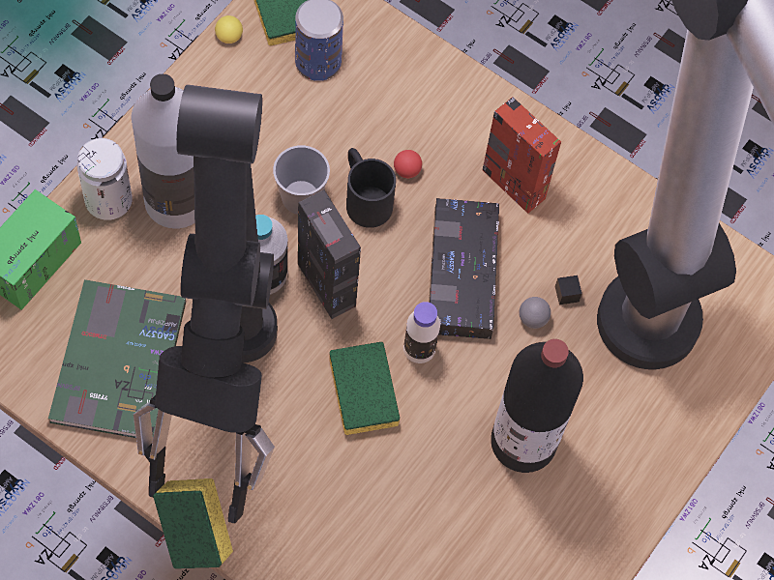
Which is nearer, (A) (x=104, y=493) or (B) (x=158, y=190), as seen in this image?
(B) (x=158, y=190)

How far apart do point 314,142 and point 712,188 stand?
675mm

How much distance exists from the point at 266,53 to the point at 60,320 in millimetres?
499

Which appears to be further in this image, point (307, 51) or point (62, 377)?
point (307, 51)

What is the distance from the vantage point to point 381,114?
8.486 feet

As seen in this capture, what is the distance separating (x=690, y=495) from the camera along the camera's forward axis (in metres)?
2.374

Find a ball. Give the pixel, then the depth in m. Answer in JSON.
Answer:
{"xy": [407, 163], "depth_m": 2.513}

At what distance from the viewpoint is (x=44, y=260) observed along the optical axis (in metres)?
2.402

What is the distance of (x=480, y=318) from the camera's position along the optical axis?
242.5 centimetres

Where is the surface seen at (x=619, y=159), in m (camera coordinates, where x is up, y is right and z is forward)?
(0.185, 0.329, 2.576)

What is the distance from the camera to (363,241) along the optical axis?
2503 mm

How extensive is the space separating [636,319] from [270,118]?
23.44 inches

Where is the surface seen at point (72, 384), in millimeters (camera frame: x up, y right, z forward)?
(-123, -411, 2378)

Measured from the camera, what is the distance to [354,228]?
251.0cm

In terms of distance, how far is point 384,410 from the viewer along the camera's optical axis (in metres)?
2.374

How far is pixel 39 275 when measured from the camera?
241.8cm

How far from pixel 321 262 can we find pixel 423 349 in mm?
178

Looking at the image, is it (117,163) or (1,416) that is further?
(1,416)

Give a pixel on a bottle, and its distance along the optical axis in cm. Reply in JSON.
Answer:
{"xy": [422, 333], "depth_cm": 234.9}
